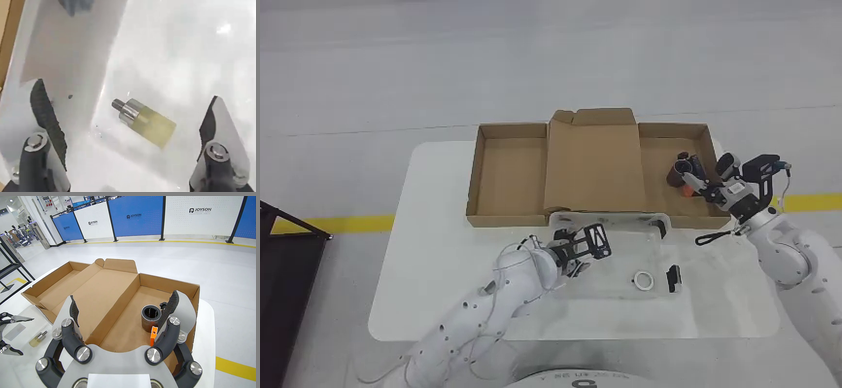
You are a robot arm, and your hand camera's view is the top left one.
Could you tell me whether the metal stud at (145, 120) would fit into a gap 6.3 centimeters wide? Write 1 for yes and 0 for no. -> 1
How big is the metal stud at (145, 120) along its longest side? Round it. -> 6 centimeters
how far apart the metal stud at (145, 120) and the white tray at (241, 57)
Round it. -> 9 centimeters
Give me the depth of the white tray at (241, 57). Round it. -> 16 centimeters
